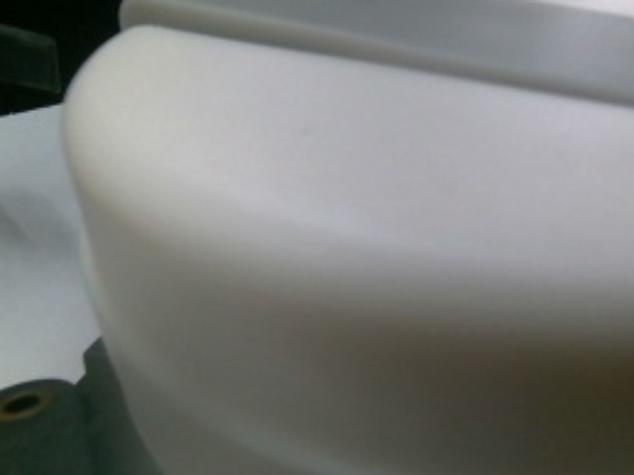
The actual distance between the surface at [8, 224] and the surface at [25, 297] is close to 7cm.
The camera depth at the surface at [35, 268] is 27cm.
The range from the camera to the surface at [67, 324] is 23cm.
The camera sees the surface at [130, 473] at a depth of 7cm.
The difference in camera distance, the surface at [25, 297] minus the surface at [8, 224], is -5cm.
